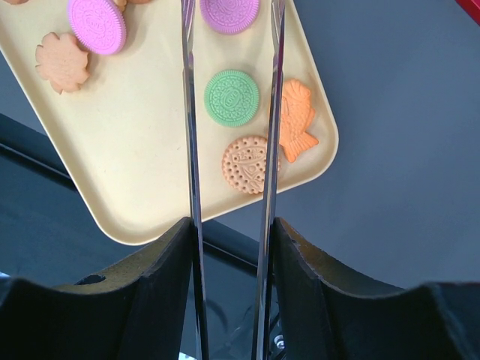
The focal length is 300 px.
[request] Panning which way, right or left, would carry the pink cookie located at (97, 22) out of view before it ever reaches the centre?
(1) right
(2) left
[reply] (1) right
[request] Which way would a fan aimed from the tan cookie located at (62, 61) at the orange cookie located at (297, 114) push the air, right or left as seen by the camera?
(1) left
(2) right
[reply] (2) right
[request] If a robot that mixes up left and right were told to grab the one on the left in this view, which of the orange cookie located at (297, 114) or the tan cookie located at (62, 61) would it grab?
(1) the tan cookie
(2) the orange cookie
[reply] (2) the orange cookie
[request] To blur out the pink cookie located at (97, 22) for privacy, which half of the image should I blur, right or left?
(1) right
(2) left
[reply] (2) left
